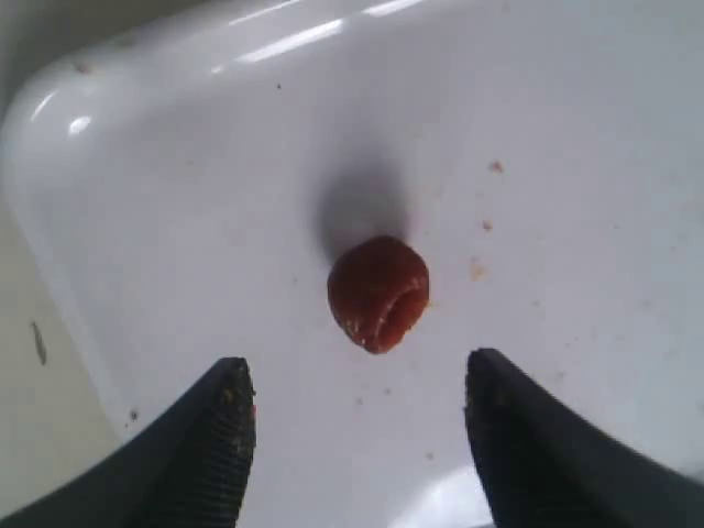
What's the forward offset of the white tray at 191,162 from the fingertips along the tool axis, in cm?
4.9 centimetres

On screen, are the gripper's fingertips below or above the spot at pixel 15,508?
Above

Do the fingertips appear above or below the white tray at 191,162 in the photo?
Below

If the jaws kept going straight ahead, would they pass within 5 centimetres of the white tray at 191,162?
No

